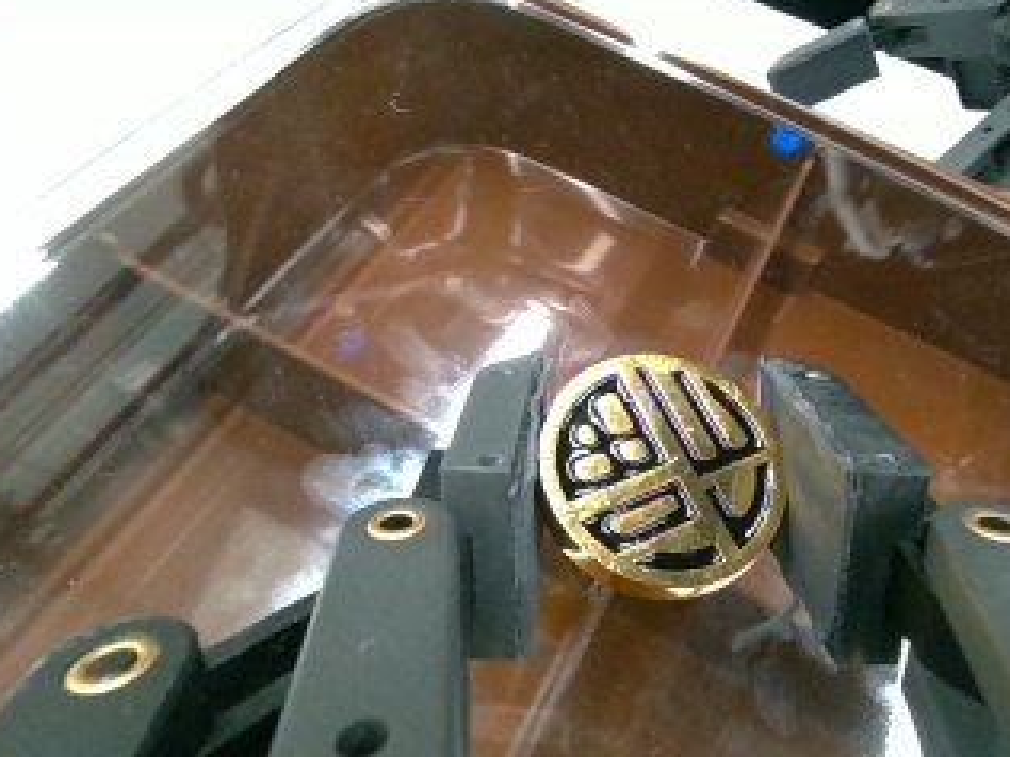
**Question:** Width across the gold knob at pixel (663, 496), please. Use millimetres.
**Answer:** 31 millimetres

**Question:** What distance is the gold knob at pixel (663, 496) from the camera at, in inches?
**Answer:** 3.6 inches

